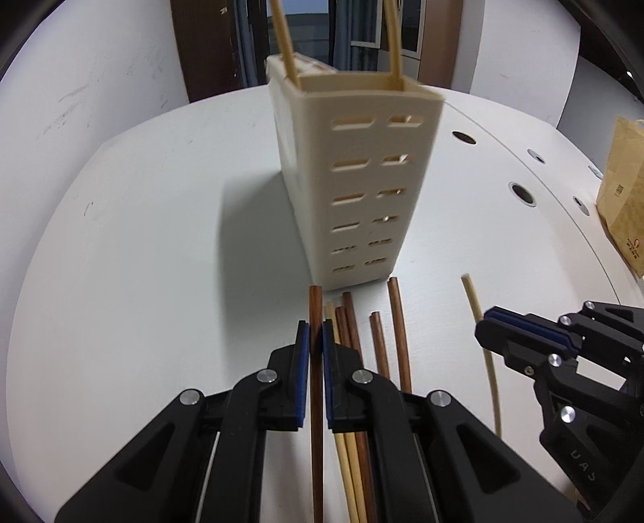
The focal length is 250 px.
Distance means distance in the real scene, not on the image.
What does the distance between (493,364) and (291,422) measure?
215mm

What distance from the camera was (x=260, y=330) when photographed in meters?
0.20

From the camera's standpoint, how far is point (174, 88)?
1171 mm

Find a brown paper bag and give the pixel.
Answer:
[624, 197]

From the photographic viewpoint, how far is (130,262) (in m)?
0.25

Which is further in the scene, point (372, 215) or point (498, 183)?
point (498, 183)

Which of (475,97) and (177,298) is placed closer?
(177,298)

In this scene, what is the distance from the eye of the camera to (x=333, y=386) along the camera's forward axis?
2.88 inches

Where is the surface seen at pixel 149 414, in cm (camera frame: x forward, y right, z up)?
(15.7, -15.6, -13.2)

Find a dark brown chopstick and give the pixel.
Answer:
(316, 402)

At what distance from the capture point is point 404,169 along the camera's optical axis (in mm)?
125

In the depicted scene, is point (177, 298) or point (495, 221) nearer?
point (177, 298)

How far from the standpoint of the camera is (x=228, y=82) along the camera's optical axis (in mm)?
1476

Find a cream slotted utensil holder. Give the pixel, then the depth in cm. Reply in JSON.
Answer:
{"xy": [358, 189], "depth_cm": 13.0}

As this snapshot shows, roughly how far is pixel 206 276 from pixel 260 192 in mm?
124

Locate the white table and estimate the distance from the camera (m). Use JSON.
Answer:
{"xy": [140, 261], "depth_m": 0.246}

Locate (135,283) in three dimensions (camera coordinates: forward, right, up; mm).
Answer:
(232, -216, -15)

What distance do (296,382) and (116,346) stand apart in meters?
0.24

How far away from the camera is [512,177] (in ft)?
1.08

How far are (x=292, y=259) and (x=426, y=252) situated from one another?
141mm

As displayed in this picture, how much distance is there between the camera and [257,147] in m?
0.36
